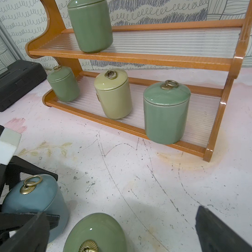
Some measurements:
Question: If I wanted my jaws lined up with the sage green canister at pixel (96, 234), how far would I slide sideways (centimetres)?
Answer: 2.9 left

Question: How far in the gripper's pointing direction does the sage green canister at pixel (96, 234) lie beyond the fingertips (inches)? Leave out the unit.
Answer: 1.7

